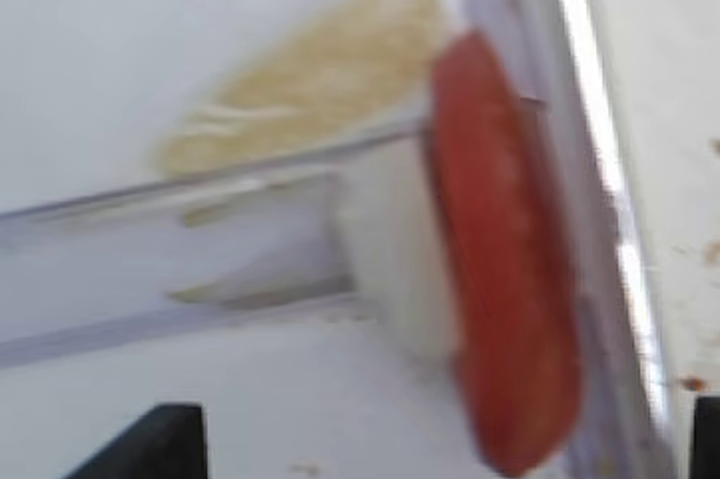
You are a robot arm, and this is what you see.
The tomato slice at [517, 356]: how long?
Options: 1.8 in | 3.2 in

3.2 in

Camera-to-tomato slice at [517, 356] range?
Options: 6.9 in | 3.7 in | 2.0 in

6.9 in

